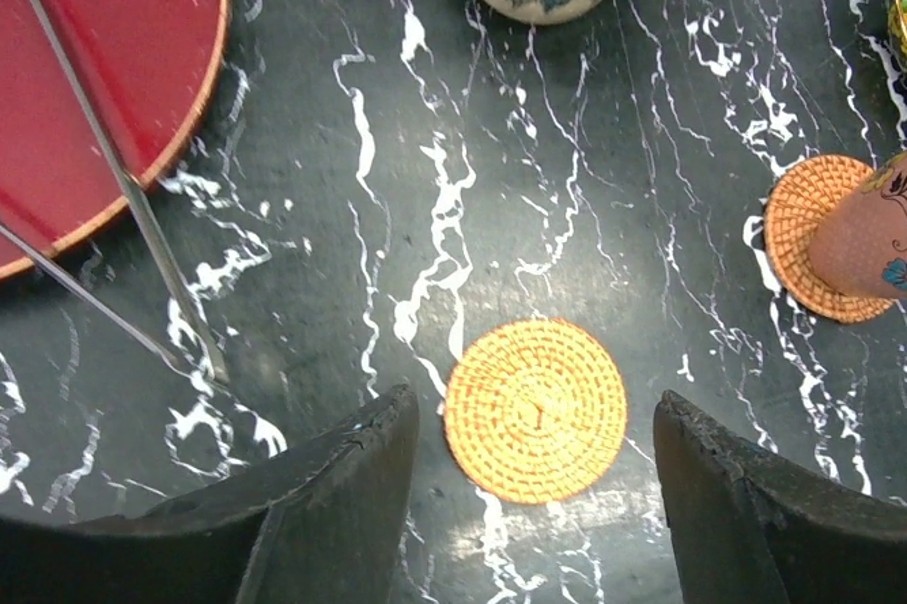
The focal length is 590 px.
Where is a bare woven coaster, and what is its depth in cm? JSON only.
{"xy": [535, 395], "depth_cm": 31.6}
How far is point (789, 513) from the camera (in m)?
0.072
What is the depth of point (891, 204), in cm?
28.0
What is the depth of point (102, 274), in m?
0.282
